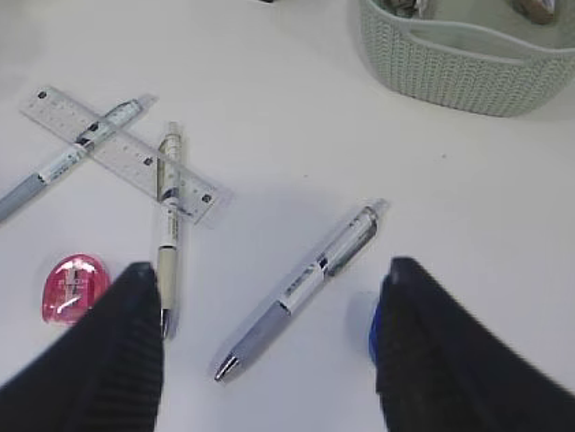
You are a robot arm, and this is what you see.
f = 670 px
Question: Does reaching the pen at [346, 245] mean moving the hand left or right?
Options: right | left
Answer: right

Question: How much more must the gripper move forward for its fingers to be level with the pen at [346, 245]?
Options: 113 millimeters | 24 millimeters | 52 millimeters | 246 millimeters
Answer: 246 millimeters

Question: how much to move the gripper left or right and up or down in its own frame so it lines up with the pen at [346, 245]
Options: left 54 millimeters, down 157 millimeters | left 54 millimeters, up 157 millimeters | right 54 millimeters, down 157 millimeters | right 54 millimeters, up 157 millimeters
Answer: right 54 millimeters, down 157 millimeters

